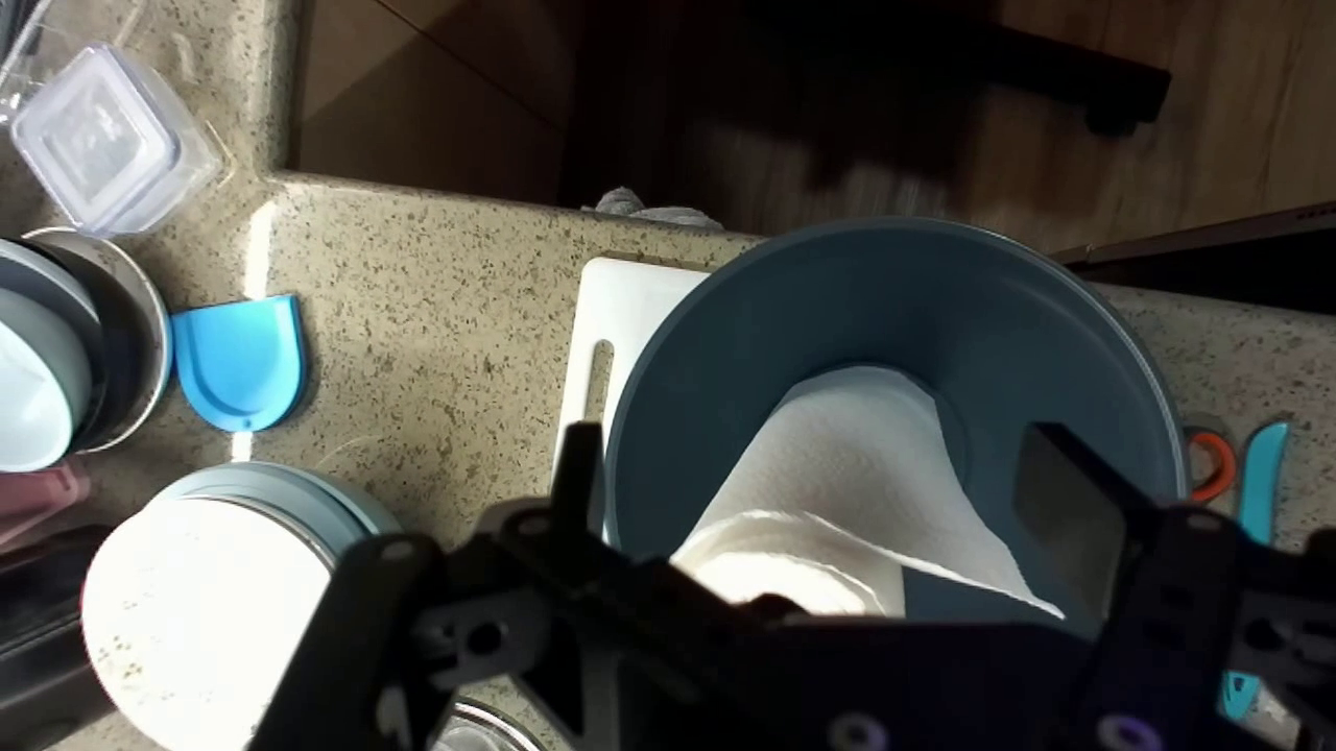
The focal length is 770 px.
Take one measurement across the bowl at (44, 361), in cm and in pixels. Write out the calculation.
Real span ≈ 11.5 cm
Edges: (45, 309), (45, 466)
Apparent span = 466 - 309 = 157 px
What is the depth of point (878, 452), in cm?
33.9
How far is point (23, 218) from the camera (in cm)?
63.2
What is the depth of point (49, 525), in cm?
65.2
